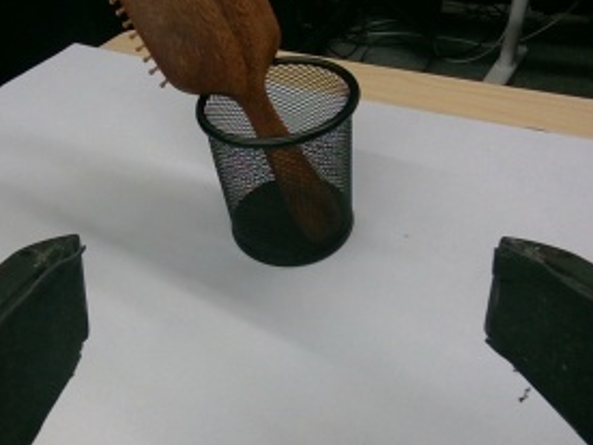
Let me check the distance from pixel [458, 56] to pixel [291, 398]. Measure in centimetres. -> Roughly 175 cm.
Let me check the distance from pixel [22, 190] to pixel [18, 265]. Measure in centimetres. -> Roughly 36 cm.
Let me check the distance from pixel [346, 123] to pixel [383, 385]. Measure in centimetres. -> Roughly 13 cm.
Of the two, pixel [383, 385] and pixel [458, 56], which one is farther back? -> Pixel [458, 56].
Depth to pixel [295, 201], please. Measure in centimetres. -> Roughly 26 cm.
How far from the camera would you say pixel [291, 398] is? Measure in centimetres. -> Roughly 24 cm.
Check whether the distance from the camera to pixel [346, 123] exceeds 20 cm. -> Yes.
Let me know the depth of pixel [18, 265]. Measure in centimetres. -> Roughly 7 cm.
